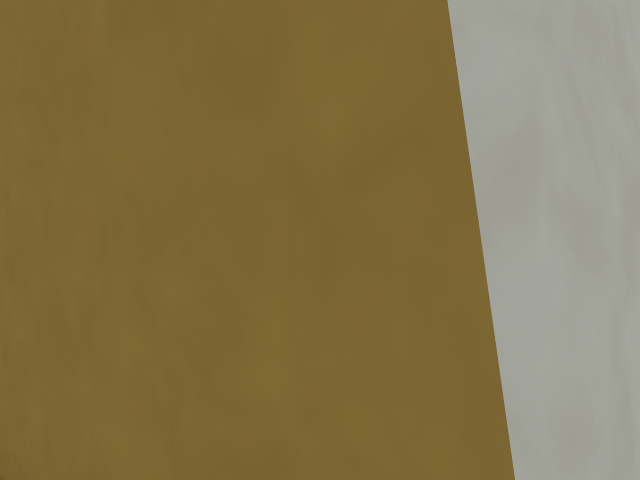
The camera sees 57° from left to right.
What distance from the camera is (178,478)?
188.6cm

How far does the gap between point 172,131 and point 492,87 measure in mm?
987

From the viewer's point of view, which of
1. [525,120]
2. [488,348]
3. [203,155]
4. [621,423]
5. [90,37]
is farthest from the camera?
[90,37]

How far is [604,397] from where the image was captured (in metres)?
1.161

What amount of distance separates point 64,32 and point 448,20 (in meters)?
1.552

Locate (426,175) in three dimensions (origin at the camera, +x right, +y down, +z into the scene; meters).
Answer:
(0.205, -0.124, 1.130)

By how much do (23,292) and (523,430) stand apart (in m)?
2.296

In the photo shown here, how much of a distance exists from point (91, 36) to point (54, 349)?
4.216 feet

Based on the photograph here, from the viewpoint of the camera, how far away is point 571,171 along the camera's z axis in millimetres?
1146

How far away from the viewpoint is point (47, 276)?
7.918ft

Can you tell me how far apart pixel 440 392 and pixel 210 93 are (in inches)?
37.40

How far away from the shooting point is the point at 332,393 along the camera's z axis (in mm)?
1370

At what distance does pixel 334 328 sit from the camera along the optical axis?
134.2 cm

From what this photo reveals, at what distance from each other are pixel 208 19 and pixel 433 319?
0.962m

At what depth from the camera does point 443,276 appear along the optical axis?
113.0 cm

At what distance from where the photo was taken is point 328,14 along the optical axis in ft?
4.100

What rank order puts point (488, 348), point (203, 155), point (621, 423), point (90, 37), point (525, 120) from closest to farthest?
point (525, 120) → point (488, 348) → point (621, 423) → point (203, 155) → point (90, 37)

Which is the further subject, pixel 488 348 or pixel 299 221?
pixel 299 221

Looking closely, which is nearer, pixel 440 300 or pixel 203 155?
pixel 440 300

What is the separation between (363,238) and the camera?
1.254 meters

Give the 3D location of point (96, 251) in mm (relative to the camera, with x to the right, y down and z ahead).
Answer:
(-796, 41, 2094)

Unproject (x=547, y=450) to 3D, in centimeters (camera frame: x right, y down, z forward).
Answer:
(39.7, 36.7, 102.6)

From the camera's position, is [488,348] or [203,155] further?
[203,155]
